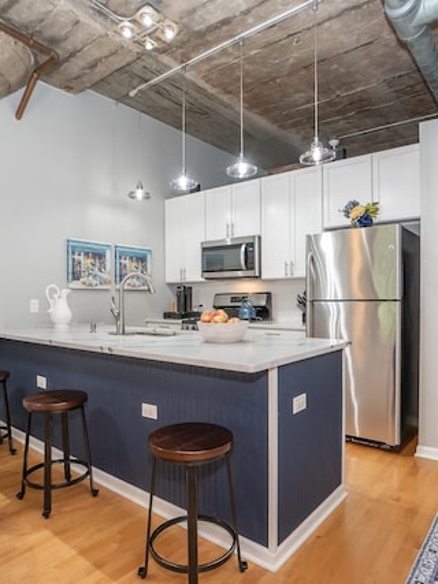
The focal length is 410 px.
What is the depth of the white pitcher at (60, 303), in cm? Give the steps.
Edges: (57, 285), (60, 328)
True span ≈ 37.3 cm
Apparent span = √((60 − 57)² + (328 − 285)²) = 43 px
Depth = focal length × true span ÷ apparent span = 410 × 37.3 ÷ 43 = 355.7 cm
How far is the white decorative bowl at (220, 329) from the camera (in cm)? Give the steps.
Edges: (199, 333), (247, 329)
True span ≈ 27.2 cm
Apparent span = √((247 − 199)² + (333 − 329)²) = 48 px
Depth = focal length × true span ÷ apparent span = 410 × 27.2 ÷ 48 = 232.3 cm
